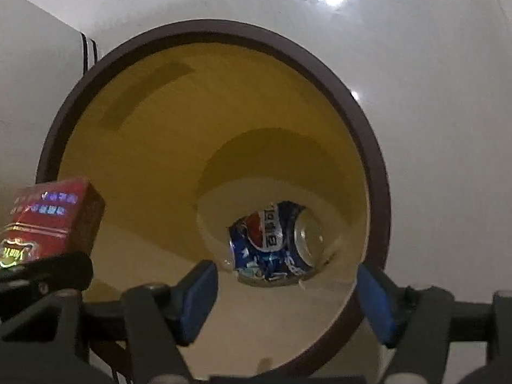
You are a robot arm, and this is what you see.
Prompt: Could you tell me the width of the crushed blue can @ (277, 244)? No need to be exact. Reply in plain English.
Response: A gripper closing on the crushed blue can @ (277, 244) needs an opening of about 104 mm.

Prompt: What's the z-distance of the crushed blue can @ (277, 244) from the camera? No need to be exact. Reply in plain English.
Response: Seen from the camera, the crushed blue can @ (277, 244) lies at a depth of 441 mm.

